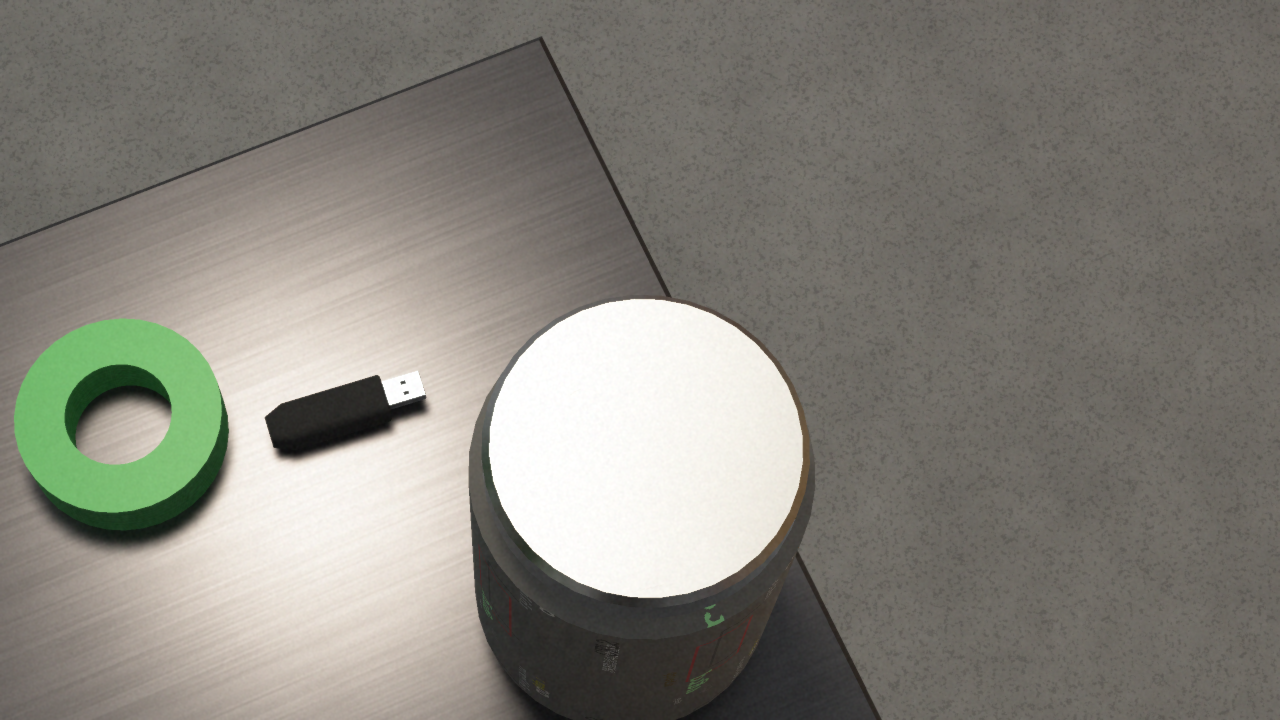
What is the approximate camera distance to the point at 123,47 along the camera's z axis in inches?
63.75

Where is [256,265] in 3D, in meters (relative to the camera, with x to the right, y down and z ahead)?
(-0.122, -0.030, 0.740)

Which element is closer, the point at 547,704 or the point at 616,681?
the point at 616,681

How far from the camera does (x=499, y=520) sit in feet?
1.881

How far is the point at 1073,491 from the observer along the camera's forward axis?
1542 millimetres

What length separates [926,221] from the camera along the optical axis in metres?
1.605

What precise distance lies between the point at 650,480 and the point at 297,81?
1.092 meters

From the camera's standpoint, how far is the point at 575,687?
647 millimetres

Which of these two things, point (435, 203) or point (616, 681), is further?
point (435, 203)

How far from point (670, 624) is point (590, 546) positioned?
31 mm

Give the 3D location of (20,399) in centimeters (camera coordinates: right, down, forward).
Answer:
(-18.7, 1.2, 70.1)

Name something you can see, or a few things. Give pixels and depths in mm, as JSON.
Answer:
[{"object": "jar", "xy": [635, 507], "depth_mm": 573}]

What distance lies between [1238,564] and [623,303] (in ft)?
3.379

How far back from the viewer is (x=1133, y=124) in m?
1.639

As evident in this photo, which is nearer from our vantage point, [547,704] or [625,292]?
[547,704]

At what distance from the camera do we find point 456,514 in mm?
715

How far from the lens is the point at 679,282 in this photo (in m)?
1.579

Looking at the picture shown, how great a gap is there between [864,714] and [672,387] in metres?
0.163
